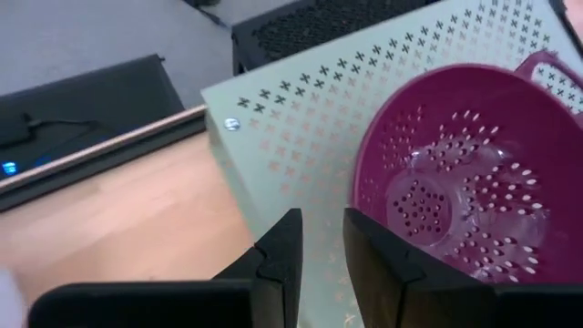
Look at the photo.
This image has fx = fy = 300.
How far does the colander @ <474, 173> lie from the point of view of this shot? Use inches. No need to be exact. 8 in
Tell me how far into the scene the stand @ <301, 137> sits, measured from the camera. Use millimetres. 199 mm
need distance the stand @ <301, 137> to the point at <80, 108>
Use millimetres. 652 mm
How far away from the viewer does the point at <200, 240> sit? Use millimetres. 319 mm
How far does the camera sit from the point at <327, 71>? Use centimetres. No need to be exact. 21 cm
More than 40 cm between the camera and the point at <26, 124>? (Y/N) Y
